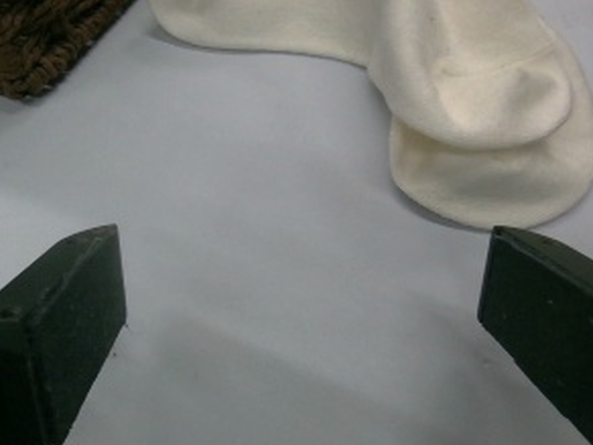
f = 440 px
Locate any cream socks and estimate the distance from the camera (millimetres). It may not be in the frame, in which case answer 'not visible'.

(449, 74), 144 millimetres

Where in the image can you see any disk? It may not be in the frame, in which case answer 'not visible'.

not visible

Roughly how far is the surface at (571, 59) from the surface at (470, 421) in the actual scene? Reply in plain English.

The real-world distance between the surface at (571, 59) and the surface at (470, 421) is approximately 123 millimetres.

